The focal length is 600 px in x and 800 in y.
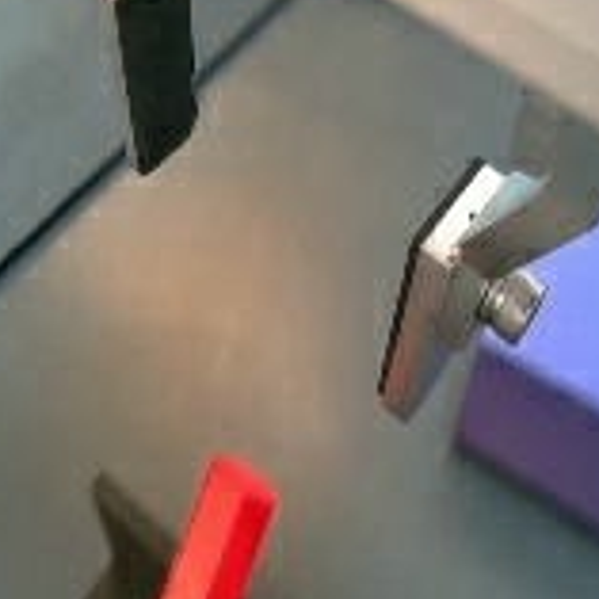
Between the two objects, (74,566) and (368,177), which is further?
(368,177)

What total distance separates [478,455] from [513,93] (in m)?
0.234

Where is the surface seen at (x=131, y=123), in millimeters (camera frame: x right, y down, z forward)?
(-48, -37, 170)

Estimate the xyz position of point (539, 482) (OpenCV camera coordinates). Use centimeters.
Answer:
(10.2, 5.9, 25.9)

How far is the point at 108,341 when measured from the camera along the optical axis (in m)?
0.300

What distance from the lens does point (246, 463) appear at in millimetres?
257

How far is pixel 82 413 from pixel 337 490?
124 millimetres

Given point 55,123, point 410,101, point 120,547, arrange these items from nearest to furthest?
1. point 120,547
2. point 55,123
3. point 410,101

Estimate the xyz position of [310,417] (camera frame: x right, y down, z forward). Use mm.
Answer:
(5, 42, 281)

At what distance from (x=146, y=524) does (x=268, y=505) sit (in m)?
0.053

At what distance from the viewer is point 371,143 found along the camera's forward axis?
397 mm

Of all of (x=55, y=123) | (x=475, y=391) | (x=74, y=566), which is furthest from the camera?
(x=55, y=123)

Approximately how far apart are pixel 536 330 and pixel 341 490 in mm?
93

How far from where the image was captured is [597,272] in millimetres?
262

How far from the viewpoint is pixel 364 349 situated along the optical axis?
12.02 inches

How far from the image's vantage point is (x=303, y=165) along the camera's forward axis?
1.259 feet

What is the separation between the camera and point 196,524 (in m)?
0.164

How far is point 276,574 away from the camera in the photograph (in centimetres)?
23.9

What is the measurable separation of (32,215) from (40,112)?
0.049 meters

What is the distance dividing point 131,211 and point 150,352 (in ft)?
0.287

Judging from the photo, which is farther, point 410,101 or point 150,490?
point 410,101

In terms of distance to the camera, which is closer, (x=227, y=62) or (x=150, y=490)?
(x=150, y=490)

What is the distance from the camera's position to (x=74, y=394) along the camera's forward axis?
11.08 inches
